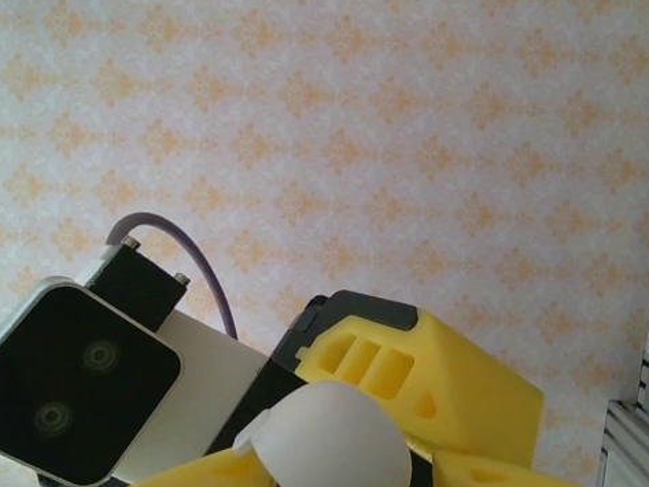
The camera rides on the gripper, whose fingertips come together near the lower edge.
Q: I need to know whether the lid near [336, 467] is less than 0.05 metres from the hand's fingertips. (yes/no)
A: Yes
